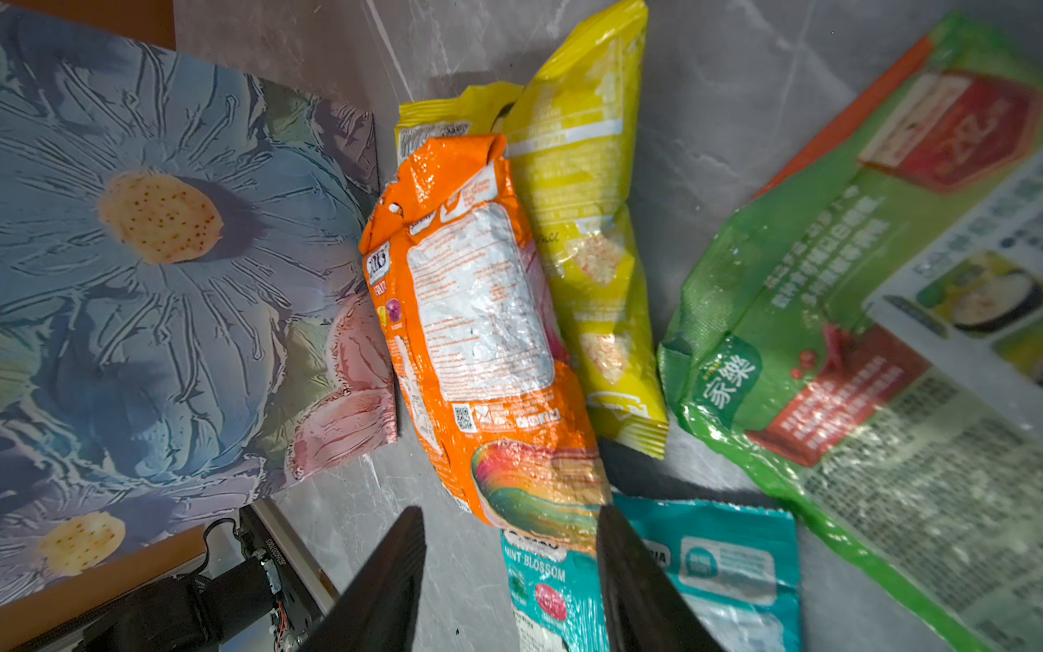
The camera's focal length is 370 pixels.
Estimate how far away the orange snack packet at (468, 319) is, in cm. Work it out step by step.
True span ≈ 14.8 cm
Edges: (417, 150), (536, 538)
Apparent span = sqrt((536 - 417)^2 + (538 - 150)^2) = 406 px
Distance = focal length * true span / apparent span = 370 * 14.8 / 406 = 13.5 cm
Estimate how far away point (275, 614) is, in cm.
43.1
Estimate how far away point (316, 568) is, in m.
0.405
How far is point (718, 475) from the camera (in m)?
0.140
